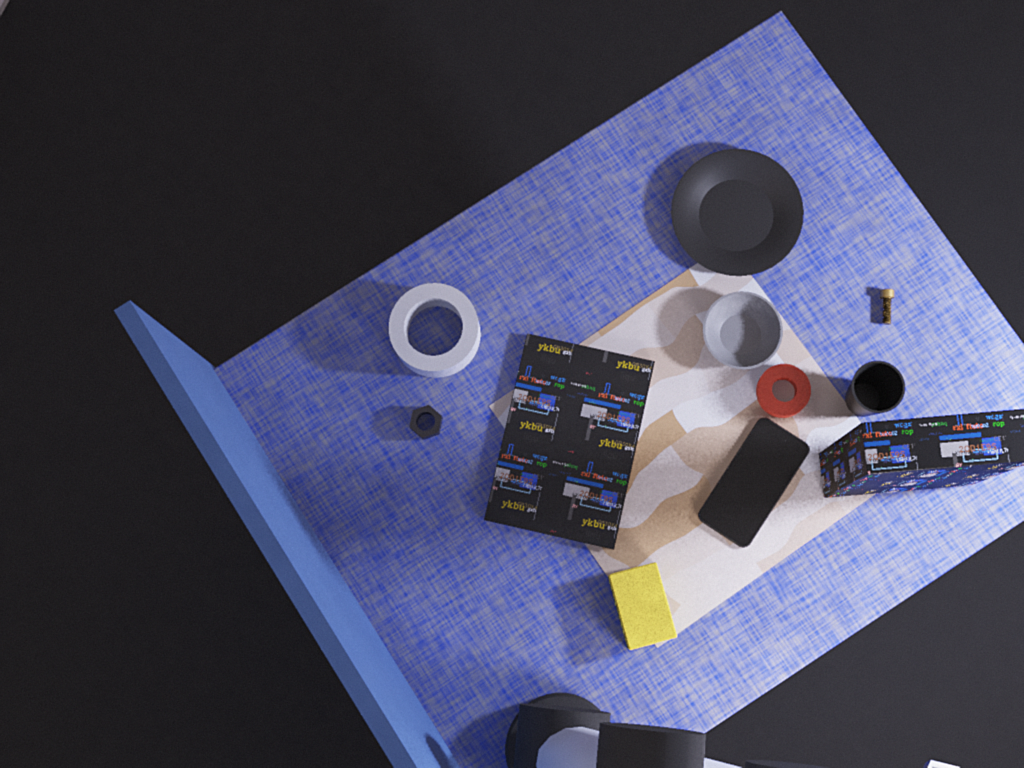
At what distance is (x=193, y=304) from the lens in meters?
2.729

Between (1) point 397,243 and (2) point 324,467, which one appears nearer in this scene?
(2) point 324,467

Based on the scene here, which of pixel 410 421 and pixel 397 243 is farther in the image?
pixel 397 243

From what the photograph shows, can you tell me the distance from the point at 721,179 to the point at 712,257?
10.9 cm

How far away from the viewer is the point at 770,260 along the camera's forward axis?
6.444 ft

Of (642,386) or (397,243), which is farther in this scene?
(397,243)

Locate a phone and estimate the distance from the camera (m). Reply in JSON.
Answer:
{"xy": [753, 482], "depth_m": 1.924}

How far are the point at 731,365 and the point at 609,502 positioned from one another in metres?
0.235

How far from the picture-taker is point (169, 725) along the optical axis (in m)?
2.604

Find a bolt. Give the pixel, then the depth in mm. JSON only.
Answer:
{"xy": [887, 305], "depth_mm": 1951}

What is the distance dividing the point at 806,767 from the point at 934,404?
574 millimetres

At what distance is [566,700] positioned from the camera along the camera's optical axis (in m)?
1.861

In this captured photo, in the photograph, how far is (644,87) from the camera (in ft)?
9.087

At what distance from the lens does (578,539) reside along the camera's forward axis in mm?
1917

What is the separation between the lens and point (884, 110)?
2747mm

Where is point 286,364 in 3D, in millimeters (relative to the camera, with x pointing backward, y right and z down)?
(-1979, -297, -26)

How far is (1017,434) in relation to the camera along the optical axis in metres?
1.652

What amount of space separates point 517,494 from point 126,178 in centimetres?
122.4

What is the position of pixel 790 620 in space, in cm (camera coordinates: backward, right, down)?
(-190.3, 35.2, 29.9)
